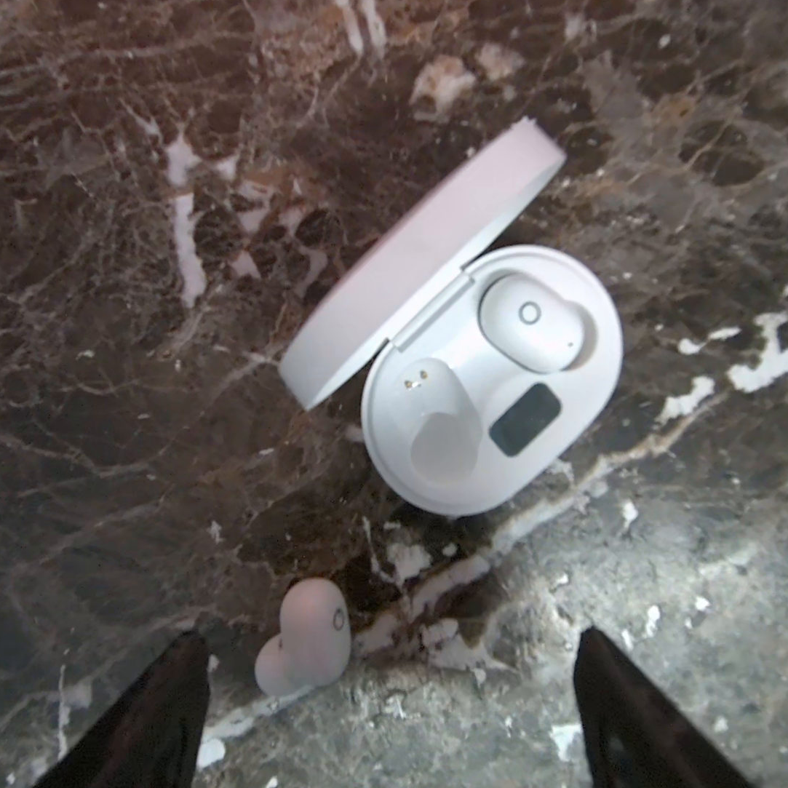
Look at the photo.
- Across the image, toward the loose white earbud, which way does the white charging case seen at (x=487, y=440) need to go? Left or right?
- left
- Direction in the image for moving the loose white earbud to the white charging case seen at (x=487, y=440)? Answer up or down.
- up
